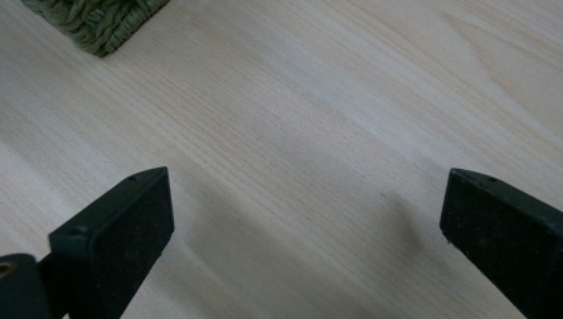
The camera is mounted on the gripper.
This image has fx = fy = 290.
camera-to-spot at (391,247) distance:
0.11 m
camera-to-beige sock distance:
Beige sock not visible
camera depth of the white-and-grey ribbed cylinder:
No white-and-grey ribbed cylinder in view
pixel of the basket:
(100,23)
